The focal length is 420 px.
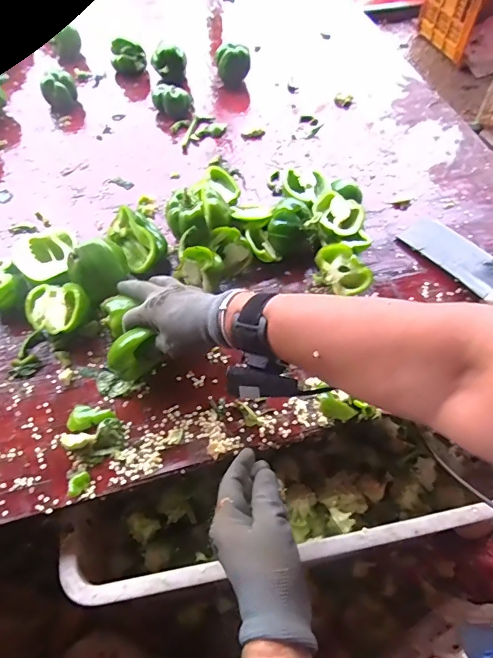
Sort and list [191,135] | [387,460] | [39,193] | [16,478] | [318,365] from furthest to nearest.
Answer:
[191,135]
[39,193]
[387,460]
[16,478]
[318,365]

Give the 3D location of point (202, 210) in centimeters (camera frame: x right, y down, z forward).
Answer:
(-5.4, -14.7, 52.1)

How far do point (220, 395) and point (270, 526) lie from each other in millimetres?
166

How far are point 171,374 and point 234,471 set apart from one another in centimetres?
14.8

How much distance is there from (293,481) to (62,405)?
0.911ft

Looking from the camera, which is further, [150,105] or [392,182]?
[150,105]

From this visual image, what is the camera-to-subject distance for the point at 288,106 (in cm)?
75.3

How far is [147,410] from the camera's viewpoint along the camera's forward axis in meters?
0.463

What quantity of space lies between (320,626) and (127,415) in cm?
40.7

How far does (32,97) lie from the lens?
0.767 metres

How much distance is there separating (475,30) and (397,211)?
4.605 feet

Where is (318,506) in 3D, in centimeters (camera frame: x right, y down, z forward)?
(8.3, 20.3, 48.2)

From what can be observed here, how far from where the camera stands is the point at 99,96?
2.545 ft

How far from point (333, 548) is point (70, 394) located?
0.328 m

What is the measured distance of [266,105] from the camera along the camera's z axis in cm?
74.6

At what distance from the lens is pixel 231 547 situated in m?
0.323

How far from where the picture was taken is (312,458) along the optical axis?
1.741 feet

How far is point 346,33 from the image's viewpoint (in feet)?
2.940

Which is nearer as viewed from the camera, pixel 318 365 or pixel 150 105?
pixel 318 365

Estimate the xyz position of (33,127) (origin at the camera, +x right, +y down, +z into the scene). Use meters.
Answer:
(-0.364, -0.344, 0.719)

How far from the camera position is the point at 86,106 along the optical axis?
0.761m

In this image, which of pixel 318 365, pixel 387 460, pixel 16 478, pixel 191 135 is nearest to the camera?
pixel 318 365

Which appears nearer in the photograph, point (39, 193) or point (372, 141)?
point (39, 193)
